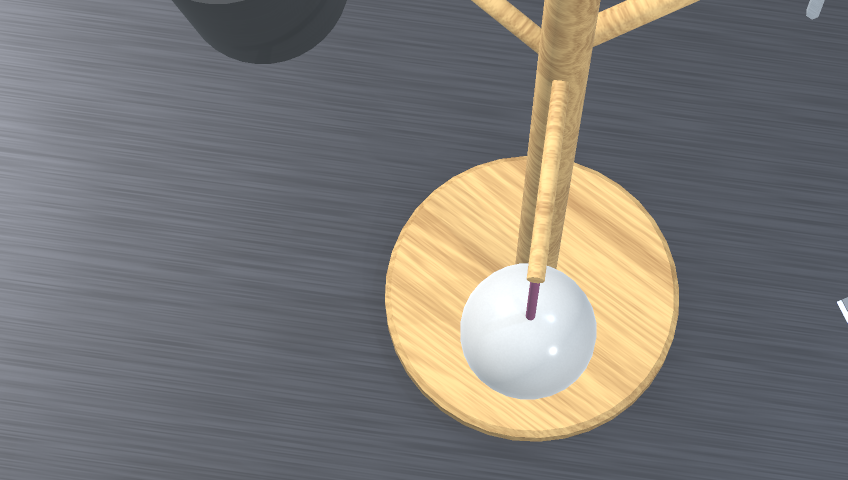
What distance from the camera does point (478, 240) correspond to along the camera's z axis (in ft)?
4.108

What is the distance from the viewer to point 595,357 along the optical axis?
4.045 ft

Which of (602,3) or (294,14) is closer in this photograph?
(294,14)

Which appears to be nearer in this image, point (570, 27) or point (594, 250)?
point (570, 27)

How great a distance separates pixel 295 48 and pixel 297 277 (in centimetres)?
24.5

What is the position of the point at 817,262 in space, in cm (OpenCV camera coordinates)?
(20.2, 1.2, 126.3)

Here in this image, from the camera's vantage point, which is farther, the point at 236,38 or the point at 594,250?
the point at 594,250

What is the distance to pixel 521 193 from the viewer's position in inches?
49.61

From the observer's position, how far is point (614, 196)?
125.9 centimetres

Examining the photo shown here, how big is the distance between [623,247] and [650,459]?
0.357 ft

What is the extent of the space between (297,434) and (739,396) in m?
0.224

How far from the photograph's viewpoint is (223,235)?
1268 millimetres

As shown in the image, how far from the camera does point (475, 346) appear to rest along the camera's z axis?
100.4cm

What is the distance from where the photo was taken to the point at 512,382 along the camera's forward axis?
1.002m

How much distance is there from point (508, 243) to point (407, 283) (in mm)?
56

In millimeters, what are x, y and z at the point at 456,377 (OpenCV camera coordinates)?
(16, 69, 1230)

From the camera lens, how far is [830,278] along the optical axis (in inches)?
49.61

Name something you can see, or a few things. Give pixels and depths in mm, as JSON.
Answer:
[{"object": "ball", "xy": [523, 342], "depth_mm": 992}]
